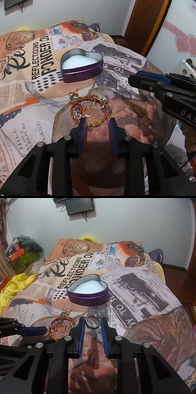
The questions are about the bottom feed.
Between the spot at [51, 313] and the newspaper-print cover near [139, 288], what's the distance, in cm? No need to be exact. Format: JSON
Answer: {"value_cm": 24}
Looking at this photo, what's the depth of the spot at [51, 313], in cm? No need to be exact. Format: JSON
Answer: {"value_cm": 20}
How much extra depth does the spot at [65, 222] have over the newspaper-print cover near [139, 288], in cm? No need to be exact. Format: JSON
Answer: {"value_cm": 83}
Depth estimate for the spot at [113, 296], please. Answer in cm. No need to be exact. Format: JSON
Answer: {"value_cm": 23}
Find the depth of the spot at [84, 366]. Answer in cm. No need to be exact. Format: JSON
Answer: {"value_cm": 11}
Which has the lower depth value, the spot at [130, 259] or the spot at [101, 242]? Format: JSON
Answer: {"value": "spot at [130, 259]"}
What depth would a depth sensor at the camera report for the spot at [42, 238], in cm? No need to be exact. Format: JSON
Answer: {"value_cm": 125}
